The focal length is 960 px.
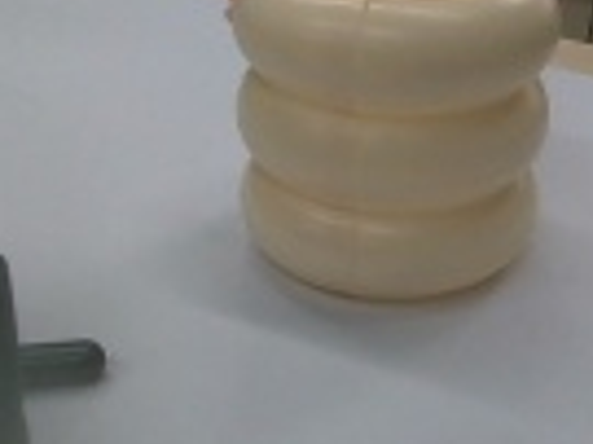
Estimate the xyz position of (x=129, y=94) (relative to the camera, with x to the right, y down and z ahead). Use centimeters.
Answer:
(-7.7, -6.0, 46.1)

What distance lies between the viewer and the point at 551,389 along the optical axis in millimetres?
270

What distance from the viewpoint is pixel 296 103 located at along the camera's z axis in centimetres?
28.5

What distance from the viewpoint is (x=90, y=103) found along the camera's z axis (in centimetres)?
45.1

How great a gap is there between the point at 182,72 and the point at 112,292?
0.627 feet

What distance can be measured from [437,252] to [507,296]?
0.111ft

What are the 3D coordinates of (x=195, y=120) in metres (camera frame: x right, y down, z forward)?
(-0.044, -0.045, 0.434)

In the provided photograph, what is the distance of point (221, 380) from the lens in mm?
278

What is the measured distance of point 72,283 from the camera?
32.3cm

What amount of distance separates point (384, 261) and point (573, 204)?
108 millimetres

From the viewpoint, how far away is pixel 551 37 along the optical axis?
0.913 feet

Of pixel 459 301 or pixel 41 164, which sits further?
pixel 41 164

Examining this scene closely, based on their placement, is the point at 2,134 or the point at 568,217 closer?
the point at 568,217

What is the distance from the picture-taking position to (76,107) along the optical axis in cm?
44.7

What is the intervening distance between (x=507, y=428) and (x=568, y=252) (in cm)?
9.6

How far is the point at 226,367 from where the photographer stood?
283 mm

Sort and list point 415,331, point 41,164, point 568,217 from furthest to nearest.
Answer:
point 41,164
point 568,217
point 415,331
